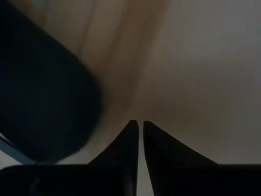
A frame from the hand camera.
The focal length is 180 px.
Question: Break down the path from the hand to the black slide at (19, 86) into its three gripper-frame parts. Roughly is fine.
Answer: The fingertips need to go 0.09 metres to the left, 0.02 metres up and 0.03 metres forward.

